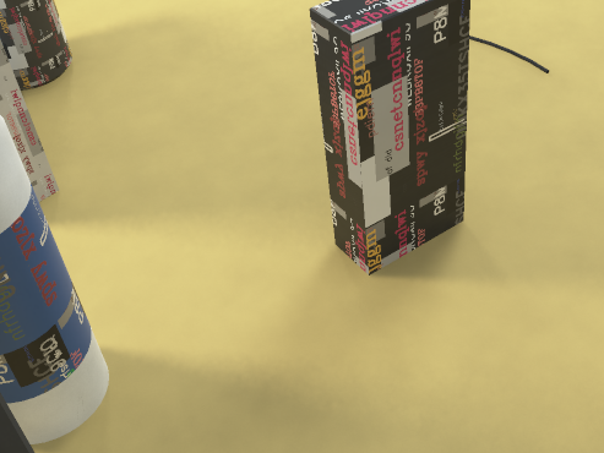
Q1. From where this photo was taken, how far away is the jar near column 21, row 9? Answer in cm. No need to be exact.
A1. 74 cm

Q2. what depth is point column 381, row 108 at
Answer in cm. No need to be exact.
A2. 49 cm

Q3. Which one's further back, point column 504, row 27 or the box near column 395, row 110?
A3. point column 504, row 27

Q4. Is point column 308, row 82 or point column 358, row 97 the nearer one?
A4. point column 358, row 97

Q5. Tell me the distance from the viewpoint to point column 119, row 110. Answer in cm. No need to be exact.
A5. 75 cm

Q6. Is point column 166, row 105 or point column 101, row 404 the nearer one?
A6. point column 101, row 404

Q7. I want to know how far the jar near column 21, row 9 is from the box near column 395, row 110. Answer in cm. No need to be exact.
A7. 40 cm

